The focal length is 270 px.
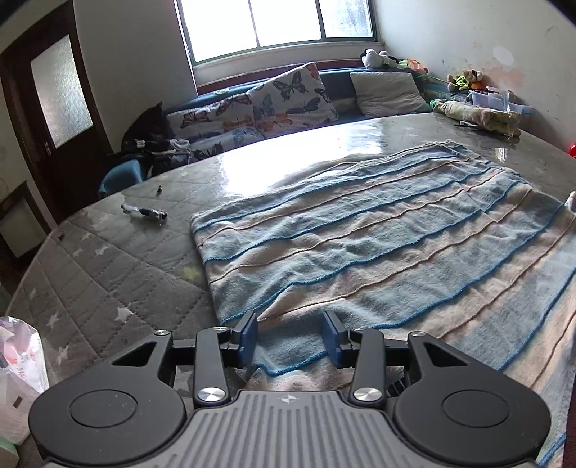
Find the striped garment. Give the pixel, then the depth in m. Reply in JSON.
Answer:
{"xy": [377, 244], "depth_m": 0.220}

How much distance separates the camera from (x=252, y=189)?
34.3 cm

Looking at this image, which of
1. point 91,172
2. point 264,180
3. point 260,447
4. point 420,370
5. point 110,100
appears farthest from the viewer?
point 91,172

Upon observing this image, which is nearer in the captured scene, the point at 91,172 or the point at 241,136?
the point at 241,136

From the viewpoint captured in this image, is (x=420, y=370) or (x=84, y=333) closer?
(x=420, y=370)

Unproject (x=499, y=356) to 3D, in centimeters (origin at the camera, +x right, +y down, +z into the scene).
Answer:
(12.9, 6.5, 11.8)

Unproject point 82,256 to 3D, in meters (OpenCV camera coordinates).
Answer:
(-0.305, 0.006, 0.304)

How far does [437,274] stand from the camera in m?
0.18

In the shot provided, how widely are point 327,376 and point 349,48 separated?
121.50 inches

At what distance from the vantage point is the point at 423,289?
176 millimetres

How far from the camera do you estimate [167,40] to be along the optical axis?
4.280 feet

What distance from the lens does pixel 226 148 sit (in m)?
1.51

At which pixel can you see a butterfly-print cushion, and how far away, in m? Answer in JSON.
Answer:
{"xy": [288, 97], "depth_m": 1.623}

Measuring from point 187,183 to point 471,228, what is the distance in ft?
1.33

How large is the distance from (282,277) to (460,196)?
0.23m

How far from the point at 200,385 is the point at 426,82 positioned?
2.63 metres

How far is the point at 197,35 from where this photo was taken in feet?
6.04

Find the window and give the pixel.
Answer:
(277, 25)

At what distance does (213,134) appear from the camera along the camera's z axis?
5.184ft

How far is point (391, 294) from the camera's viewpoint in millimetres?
180
